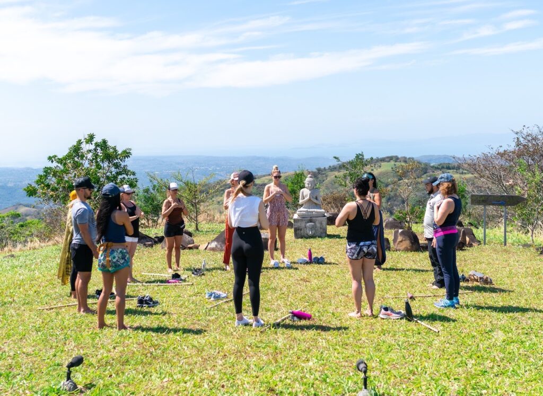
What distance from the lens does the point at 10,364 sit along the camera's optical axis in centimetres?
507

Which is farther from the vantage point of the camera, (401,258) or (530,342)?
(401,258)

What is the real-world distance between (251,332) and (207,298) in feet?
6.52

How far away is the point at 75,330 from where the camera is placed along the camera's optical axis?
20.2 feet

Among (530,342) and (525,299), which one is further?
(525,299)

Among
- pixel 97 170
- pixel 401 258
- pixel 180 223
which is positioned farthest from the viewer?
pixel 97 170

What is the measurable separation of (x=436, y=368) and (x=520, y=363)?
37.6 inches

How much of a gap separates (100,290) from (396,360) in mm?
5279

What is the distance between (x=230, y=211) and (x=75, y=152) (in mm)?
12845

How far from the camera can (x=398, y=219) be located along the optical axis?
61.6 feet

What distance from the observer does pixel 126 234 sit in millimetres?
8445

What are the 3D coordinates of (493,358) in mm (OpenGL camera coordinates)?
(2472, -1784, -5152)

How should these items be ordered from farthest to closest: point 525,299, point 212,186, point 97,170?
point 212,186 > point 97,170 > point 525,299

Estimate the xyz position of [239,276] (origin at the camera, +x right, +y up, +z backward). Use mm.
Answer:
(-414, -1029, -6066)

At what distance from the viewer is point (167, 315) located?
6.89m

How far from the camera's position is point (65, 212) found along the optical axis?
738 inches

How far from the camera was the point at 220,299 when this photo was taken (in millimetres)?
7844

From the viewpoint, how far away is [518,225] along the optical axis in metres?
19.2

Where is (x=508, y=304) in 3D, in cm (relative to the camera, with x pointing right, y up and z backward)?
(378, -170, -738)

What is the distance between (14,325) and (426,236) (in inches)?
277

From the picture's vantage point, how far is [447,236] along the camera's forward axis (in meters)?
7.05

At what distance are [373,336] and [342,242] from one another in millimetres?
8697
